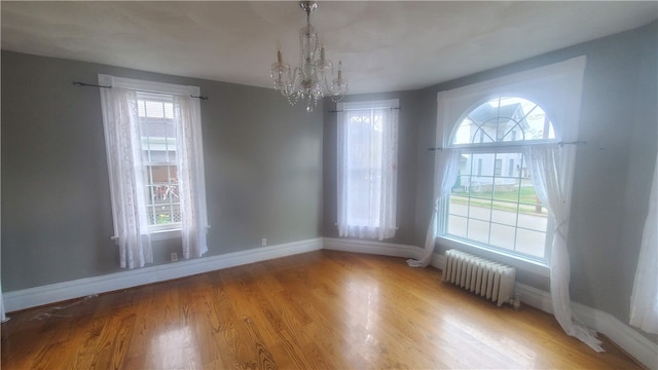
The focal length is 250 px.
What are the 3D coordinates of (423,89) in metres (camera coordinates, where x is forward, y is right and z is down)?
(3.44, 1.31, -1.32)

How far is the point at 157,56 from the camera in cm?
236

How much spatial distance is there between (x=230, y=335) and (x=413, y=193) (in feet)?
9.29

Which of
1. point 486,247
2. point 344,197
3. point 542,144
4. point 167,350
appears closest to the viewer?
point 167,350

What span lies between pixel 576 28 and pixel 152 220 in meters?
4.45

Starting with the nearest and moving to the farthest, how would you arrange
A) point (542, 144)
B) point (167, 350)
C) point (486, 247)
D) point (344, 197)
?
1. point (167, 350)
2. point (542, 144)
3. point (486, 247)
4. point (344, 197)

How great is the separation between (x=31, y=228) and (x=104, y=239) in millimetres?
560

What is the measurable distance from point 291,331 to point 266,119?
2644mm

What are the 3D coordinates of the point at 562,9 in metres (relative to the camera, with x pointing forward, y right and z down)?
(1.62, 1.54, -1.15)

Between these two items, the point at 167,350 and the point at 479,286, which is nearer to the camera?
the point at 167,350

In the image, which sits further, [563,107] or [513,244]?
[513,244]

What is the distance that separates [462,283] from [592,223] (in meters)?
1.29

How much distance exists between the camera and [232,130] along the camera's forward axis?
3.28m

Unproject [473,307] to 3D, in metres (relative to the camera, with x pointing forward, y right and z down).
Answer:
(2.49, 1.46, 1.24)

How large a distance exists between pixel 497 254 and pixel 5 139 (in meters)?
5.03

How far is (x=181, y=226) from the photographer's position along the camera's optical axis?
306 cm

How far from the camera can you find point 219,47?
2199mm

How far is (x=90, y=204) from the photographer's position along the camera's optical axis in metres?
2.62

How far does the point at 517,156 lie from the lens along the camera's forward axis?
2.61 metres

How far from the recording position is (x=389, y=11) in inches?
65.1

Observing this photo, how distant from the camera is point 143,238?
2.81 metres

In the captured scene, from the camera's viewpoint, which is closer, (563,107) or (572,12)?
(572,12)

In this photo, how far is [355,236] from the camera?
3975mm
